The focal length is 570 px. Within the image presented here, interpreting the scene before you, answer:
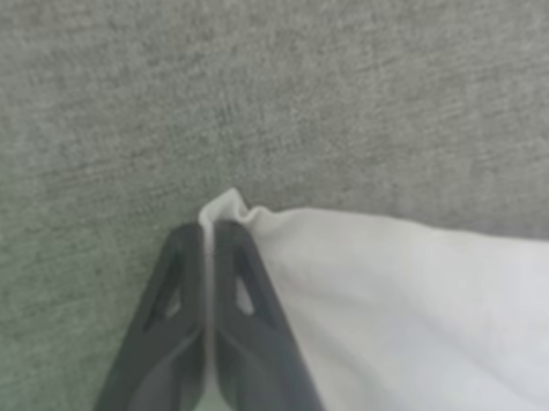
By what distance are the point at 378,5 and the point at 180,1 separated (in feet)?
0.104

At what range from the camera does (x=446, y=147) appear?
0.099m

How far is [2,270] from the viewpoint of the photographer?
8.4 centimetres

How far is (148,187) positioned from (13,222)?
21 millimetres

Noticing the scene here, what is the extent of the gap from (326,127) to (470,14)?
31mm

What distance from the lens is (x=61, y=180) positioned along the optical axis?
0.279 feet

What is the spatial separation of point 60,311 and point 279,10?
5.8 cm

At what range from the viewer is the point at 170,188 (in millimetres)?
90

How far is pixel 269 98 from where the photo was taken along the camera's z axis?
91mm

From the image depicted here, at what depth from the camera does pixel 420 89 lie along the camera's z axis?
97 millimetres

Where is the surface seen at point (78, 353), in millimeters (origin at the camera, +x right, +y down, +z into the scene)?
(-31, 23, 88)

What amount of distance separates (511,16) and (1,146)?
85mm

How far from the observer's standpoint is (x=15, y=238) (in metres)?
0.084

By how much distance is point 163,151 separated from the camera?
89mm

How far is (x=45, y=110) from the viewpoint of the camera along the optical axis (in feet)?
0.270

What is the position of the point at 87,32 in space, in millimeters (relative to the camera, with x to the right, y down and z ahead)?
(-28, -26, 82)

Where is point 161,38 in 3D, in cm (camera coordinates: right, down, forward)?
(-1.7, -2.5, 8.5)
